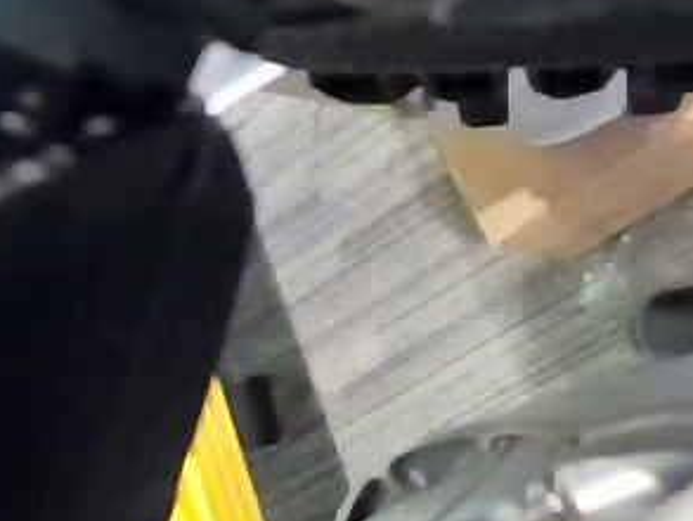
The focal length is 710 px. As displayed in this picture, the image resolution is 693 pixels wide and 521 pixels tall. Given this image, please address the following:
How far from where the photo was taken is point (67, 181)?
46mm

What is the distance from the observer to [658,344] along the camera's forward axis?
0.575 metres

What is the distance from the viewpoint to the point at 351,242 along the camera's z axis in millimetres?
748

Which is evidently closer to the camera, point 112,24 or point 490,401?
point 112,24

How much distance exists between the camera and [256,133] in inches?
32.08

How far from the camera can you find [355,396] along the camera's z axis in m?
0.737

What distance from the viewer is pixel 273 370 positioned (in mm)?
789

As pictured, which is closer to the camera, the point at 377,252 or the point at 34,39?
the point at 34,39

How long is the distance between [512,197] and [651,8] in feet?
1.339

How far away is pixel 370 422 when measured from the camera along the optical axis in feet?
2.389

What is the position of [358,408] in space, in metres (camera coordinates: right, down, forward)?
(0.014, 0.149, 0.736)

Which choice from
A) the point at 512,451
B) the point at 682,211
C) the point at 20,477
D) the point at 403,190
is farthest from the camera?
the point at 403,190

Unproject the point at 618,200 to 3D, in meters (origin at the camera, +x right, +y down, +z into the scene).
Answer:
(0.199, -0.043, 0.502)

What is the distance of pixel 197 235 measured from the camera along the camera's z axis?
0.176 feet

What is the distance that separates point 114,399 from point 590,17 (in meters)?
0.049

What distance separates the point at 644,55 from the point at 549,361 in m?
0.603

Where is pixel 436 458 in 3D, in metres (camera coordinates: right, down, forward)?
(0.021, 0.045, 0.165)

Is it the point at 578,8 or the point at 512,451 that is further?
the point at 512,451

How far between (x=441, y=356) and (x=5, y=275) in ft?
2.183

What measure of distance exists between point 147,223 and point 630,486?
7.0 centimetres

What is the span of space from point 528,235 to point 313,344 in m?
0.336

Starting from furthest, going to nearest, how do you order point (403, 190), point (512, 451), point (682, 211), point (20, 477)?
1. point (403, 190)
2. point (682, 211)
3. point (512, 451)
4. point (20, 477)

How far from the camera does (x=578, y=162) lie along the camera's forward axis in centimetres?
43.7
